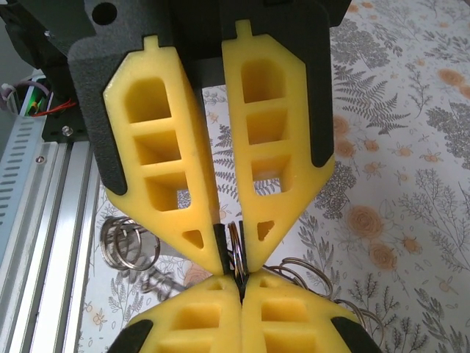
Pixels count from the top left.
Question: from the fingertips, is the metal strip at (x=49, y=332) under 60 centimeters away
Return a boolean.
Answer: true

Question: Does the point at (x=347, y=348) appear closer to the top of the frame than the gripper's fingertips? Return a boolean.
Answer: false

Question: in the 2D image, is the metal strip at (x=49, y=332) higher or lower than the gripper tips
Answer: lower

